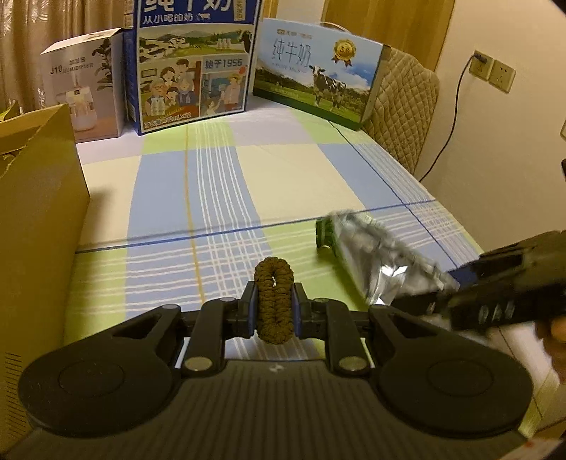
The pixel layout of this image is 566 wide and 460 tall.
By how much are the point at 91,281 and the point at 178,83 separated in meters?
0.34

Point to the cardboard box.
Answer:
[39,198]

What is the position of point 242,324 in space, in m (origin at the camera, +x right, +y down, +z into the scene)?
(-0.013, 0.038, 0.094)

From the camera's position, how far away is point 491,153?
617 mm

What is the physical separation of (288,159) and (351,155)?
0.407 ft

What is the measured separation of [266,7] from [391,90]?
578 mm

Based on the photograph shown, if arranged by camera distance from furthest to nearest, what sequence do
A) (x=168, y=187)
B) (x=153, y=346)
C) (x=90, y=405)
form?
(x=168, y=187) → (x=153, y=346) → (x=90, y=405)

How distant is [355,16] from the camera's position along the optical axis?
1.722 ft

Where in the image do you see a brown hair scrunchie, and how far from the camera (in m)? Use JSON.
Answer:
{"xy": [274, 301], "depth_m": 0.143}

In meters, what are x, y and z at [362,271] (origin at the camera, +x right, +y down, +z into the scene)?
(0.066, 0.037, 0.195)

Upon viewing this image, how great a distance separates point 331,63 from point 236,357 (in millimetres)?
532

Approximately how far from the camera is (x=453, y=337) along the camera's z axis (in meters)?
0.06

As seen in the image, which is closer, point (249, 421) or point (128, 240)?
point (249, 421)

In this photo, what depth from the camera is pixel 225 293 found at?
0.22 metres

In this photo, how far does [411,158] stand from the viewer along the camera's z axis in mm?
877

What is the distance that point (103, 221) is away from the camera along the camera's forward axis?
252mm

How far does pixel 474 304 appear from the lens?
103 millimetres

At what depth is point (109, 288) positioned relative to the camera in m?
0.20

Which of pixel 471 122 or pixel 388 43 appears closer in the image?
pixel 388 43
